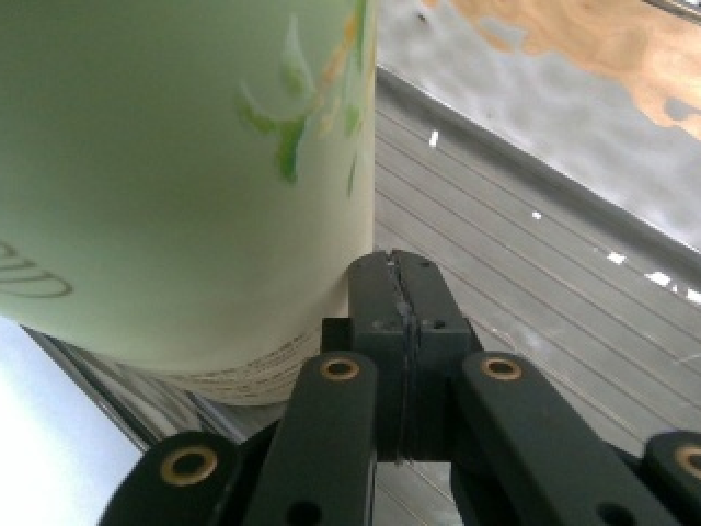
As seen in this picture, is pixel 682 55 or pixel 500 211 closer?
pixel 682 55

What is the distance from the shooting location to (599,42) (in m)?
0.135

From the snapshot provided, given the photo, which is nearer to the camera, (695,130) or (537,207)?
(695,130)

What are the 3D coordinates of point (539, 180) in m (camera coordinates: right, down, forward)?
(0.073, -0.032, 0.183)

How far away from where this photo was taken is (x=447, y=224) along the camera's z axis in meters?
0.178

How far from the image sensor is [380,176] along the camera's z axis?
0.188 metres

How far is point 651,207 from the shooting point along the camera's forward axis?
0.550 ft

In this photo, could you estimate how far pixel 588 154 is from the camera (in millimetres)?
169

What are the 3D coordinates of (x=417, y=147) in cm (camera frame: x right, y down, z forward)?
(2.7, -4.6, 19.2)

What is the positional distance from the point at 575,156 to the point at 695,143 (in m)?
0.040

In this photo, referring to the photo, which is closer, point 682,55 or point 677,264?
point 682,55

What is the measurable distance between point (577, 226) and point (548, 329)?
0.137ft

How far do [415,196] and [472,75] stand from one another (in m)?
0.050

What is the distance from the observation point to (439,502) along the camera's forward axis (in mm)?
142

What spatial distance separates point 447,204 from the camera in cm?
18.1

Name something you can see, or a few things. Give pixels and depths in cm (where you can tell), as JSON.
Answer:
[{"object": "green bottle", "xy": [125, 165]}, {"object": "caddy floor", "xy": [564, 296], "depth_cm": 16.6}]

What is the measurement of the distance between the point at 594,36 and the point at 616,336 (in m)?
0.095

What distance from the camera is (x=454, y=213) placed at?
0.591ft
